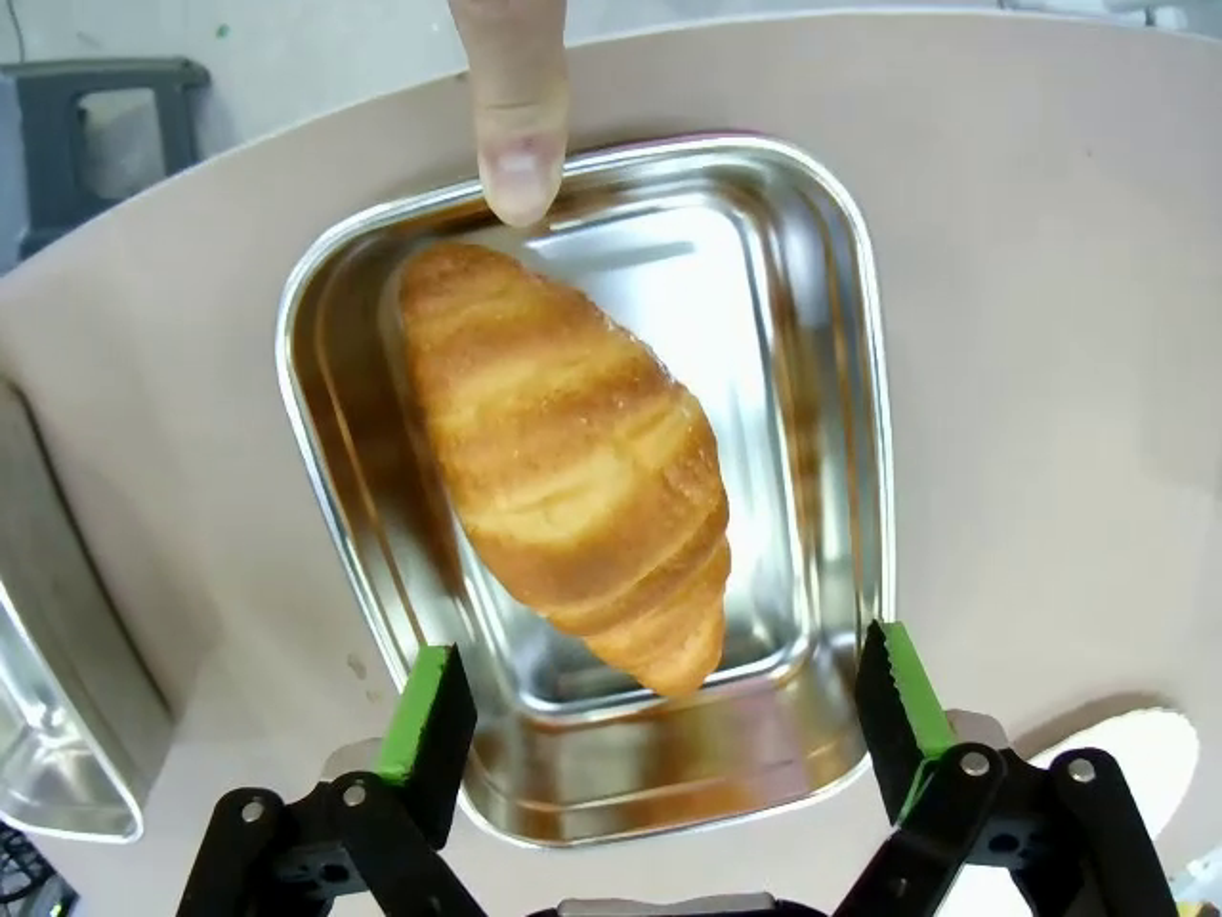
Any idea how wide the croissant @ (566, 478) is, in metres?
~0.064 metres
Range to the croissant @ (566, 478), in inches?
~6.2 inches
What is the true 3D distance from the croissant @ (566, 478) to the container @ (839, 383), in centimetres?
~7.0 centimetres
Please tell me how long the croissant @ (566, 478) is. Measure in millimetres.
~122 millimetres
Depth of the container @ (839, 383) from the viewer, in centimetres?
~16.2 centimetres
